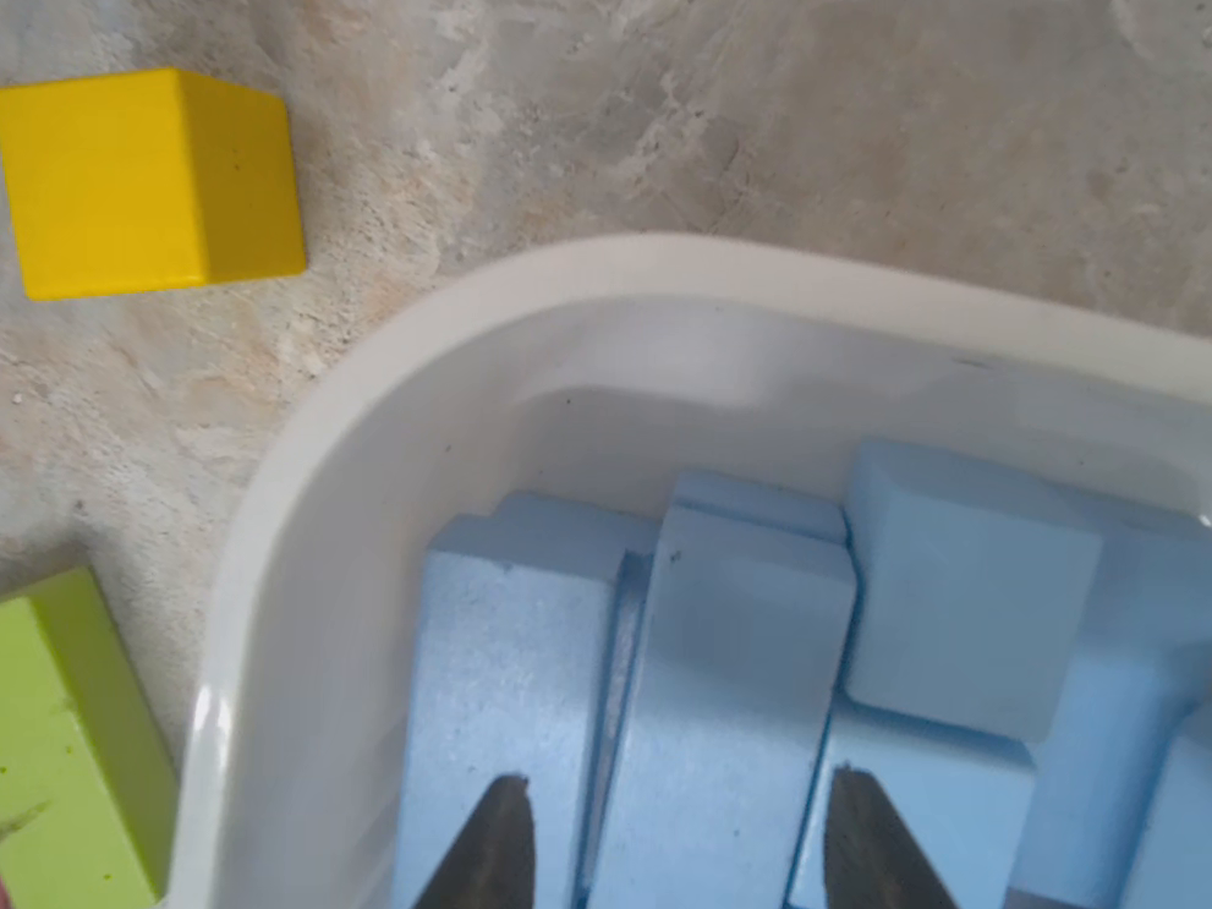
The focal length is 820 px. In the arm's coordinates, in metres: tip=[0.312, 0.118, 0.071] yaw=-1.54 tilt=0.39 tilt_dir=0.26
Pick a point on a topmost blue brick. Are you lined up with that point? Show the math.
Topmost blue brick: pixel (719, 683)
Going straight down, the gripper lands at: (703, 685)
Error right in the image ≈ 0.003 m
Error up in the image ≈ 0.001 m
Image right, in the arm's axes = (cos(yaw), sin(yaw)) = (cos(-1.54), sin(-1.54)) = (0.031, -1.000)
Image up, in the arm's axes = (-sin(yaw), cos(yaw)) = (1.000, 0.031)
Move = error right · image right + error up · image up = 0.003 · (0.031, -1.000) + 0.001 · (1.000, 0.031) = (0.001, -0.003) m
New position = tip + move = (0.312, 0.118) + (0.001, -0.003) = (0.313, 0.115) m
Length of the move = √(0.001² + (-0.003)²) = 0.003 m
Lined up (within 0.02 m)? 0.003 < 0.02, so yes
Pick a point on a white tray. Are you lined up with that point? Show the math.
White tray: pixel (329, 450)
Going straight down, the gripper lands at: (703, 685)
Error right in the image ≈ -0.037 m
Error up in the image ≈ 0.040 m
Image right, in the arm's axes = (cos(yaw), sin(yaw)) = (cos(-1.54), sin(-1.54)) = (0.031, -1.000)
Image up, in the arm's axes = (-sin(yaw), cos(yaw)) = (1.000, 0.031)
Move = error right · image right + error up · image up = -0.037 · (0.031, -1.000) + 0.040 · (1.000, 0.031) = (0.039, 0.038) m
New position = tip + move = (0.312, 0.118) + (0.039, 0.038) = (0.351, 0.156) m
Length of the move = √(0.039² + 0.038²) = 0.054 m
Lined up (within 0.02 m)? 0.054 ≥ 0.02, so no
